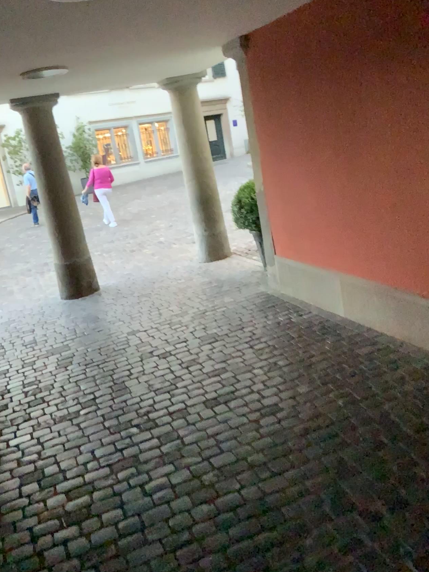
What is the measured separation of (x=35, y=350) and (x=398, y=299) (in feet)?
9.36

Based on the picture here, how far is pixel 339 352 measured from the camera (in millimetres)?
3394

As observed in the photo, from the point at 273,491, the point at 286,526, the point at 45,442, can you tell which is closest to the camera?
the point at 286,526

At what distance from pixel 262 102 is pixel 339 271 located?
1501mm

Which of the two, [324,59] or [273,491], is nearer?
[273,491]

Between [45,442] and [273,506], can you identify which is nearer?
[273,506]

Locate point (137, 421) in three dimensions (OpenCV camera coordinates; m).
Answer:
(-0.42, 0.73, 2.96)

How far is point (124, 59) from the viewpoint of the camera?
4092 mm

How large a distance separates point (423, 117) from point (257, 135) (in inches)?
76.3

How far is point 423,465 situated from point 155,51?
10.8ft

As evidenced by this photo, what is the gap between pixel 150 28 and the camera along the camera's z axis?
314cm

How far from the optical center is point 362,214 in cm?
349

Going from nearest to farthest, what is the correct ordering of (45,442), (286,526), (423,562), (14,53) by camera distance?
(423,562) → (286,526) → (45,442) → (14,53)

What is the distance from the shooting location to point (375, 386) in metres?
2.90

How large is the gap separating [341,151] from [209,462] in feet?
7.00

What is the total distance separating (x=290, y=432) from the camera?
261 centimetres

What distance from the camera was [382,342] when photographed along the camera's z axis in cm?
346

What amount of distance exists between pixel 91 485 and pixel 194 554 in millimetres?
711

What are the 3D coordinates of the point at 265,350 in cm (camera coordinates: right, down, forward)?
(34, 43, 364)

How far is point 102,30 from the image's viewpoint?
3.02 metres

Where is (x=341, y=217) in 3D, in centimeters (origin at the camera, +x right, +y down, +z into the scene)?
(88, -47, 371)

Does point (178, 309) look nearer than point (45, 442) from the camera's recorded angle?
No

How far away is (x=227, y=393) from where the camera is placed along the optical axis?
3.11 m
